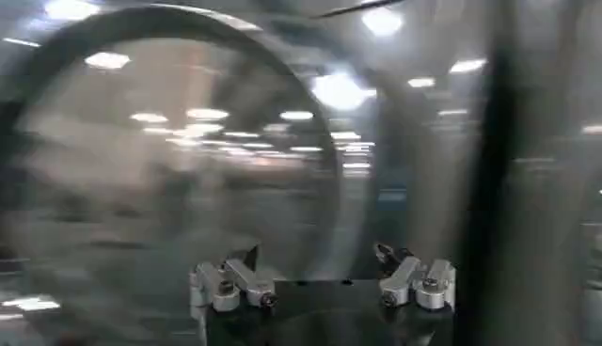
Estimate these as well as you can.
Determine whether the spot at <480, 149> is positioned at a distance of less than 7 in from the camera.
nope
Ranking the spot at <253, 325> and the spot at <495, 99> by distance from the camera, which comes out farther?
the spot at <495, 99>
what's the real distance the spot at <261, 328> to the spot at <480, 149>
9.9 in
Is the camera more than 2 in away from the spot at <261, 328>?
yep
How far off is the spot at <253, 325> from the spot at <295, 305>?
0.8 in
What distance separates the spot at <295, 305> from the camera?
5.5 in
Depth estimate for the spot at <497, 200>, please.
11.0 in
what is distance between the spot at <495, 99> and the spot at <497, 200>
3.6 in
